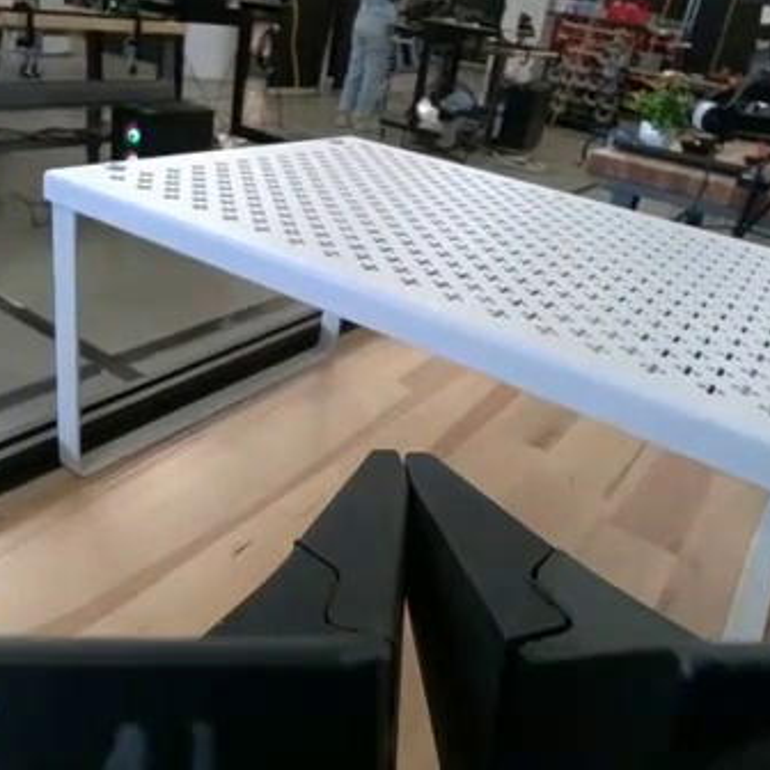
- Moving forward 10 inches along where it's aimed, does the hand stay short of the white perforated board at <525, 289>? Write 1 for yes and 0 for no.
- 0
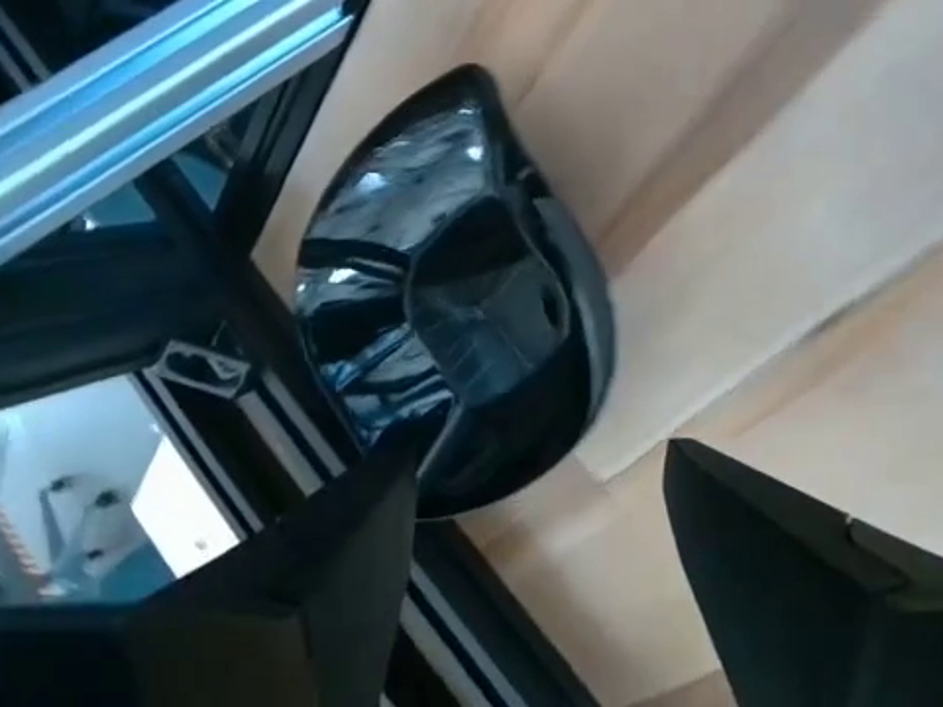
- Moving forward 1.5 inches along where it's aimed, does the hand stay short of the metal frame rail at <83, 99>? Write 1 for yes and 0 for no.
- 1
